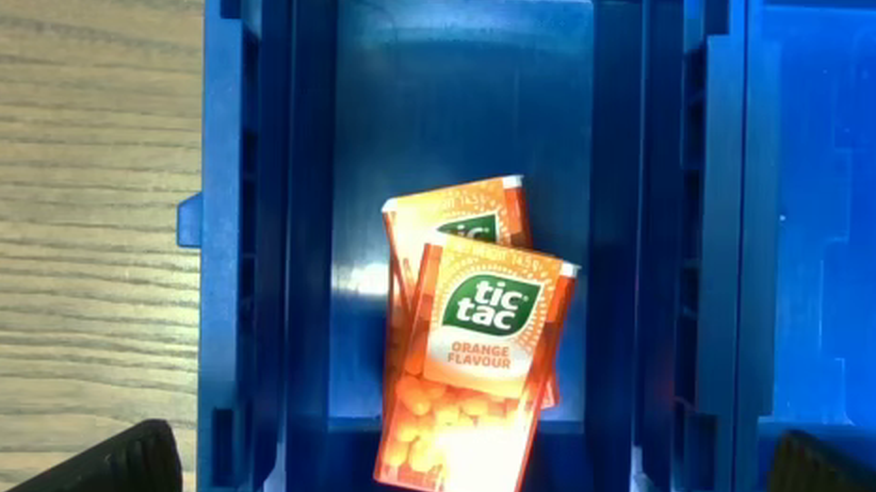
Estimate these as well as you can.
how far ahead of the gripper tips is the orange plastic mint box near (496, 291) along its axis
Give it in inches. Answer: 2.0
